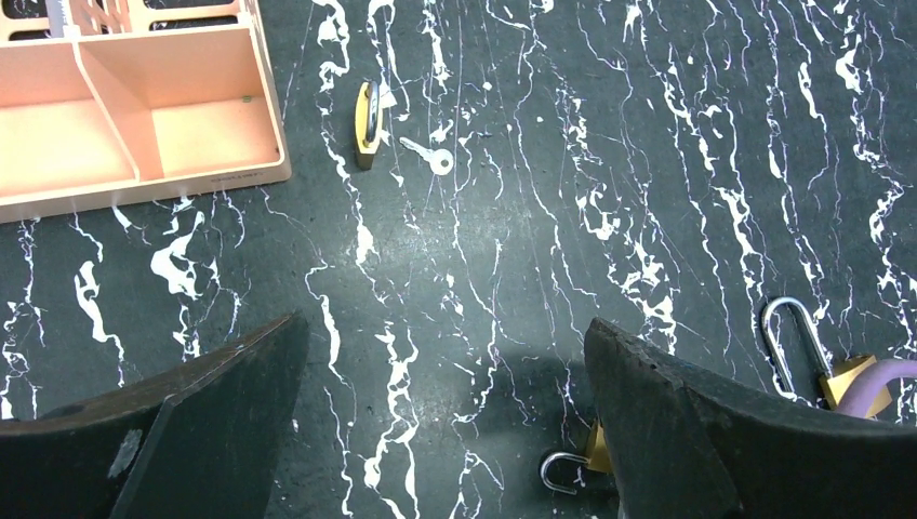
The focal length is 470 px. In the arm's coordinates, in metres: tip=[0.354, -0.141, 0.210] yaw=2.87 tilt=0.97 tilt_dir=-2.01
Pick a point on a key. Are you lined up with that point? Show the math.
Key: pixel (437, 157)
Spot straight below the gripper: (385, 307)
Gap right in the picture: about 0.037 m
Gap up in the picture: about 0.112 m
Picture right, in the arm's axes = (cos(yaw), sin(yaw)) = (cos(2.87), sin(2.87)) = (-0.963, 0.268)
Picture up, in the arm's axes = (-sin(yaw), cos(yaw)) = (-0.268, -0.963)
Move = gap right * picture right + gap up * picture up = 0.037 * (-0.963, 0.268) + 0.112 * (-0.268, -0.963) = (-0.066, -0.098) m
New position = tip + move = (0.354, -0.141) + (-0.066, -0.098) = (0.288, -0.239) m
Distance to move = sqrt((-0.066)^2 + (-0.098)^2) = 0.118 m
Lined up (within 0.02 m)? 0.118 >= 0.02, so no
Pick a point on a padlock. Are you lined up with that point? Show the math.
Padlock: pixel (835, 378)
Spot straight below the gripper: (385, 307)
Gap right in the picture: about 0.389 m
Gap up in the picture: about -0.065 m
Picture right, in the arm's axes = (cos(yaw), sin(yaw)) = (cos(2.87), sin(2.87)) = (-0.963, 0.268)
Picture up, in the arm's axes = (-sin(yaw), cos(yaw)) = (-0.268, -0.963)
Move = gap right * picture right + gap up * picture up = 0.389 * (-0.963, 0.268) + (-0.065) * (-0.268, -0.963) = (-0.357, 0.167) m
New position = tip + move = (0.354, -0.141) + (-0.357, 0.167) = (-0.003, 0.026) m
Distance to move = sqrt((-0.357)^2 + 0.167^2) = 0.394 m
Lined up (within 0.02 m)? 0.394 >= 0.02, so no
